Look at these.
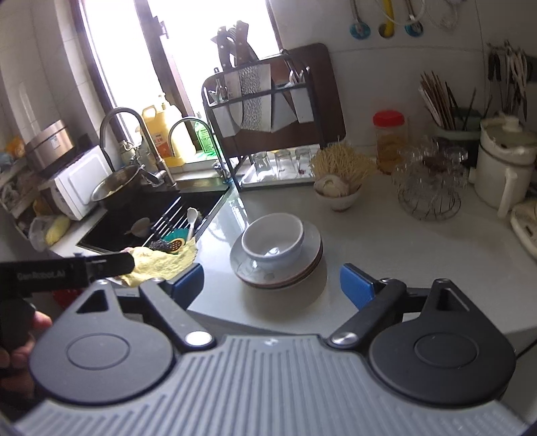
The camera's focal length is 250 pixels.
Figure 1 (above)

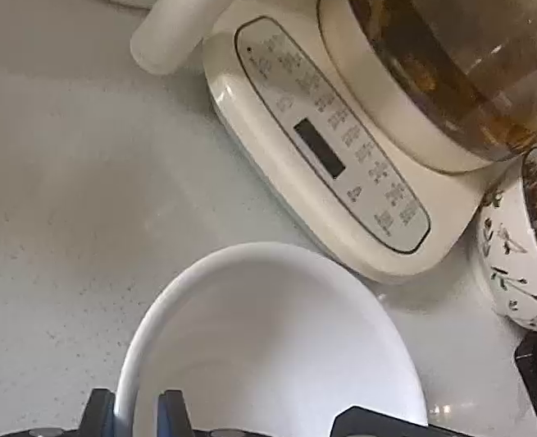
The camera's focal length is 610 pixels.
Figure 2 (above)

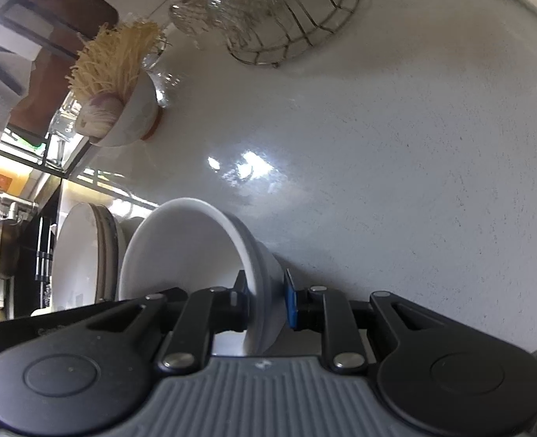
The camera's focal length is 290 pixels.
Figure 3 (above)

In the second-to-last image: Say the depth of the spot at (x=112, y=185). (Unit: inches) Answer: Roughly 10.1 in
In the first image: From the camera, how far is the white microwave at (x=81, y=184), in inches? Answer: Roughly 37.7 in
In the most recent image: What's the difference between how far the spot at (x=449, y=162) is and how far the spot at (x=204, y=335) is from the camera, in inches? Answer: Roughly 3.5 in
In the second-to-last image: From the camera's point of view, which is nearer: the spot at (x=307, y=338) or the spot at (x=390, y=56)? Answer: The spot at (x=307, y=338)
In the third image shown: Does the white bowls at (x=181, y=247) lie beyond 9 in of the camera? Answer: No
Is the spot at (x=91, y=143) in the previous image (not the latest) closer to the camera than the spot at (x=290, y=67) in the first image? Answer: Yes
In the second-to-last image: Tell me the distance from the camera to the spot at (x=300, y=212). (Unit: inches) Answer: Roughly 11.0 in
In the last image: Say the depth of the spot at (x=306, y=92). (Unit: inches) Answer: Roughly 9.0 in
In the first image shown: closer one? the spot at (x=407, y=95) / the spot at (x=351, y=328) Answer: The spot at (x=351, y=328)
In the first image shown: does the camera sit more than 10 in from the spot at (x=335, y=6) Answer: Yes
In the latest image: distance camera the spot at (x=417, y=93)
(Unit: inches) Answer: Roughly 6.9 in
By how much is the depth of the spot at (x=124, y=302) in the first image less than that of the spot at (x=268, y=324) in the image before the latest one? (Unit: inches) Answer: 4.7 in
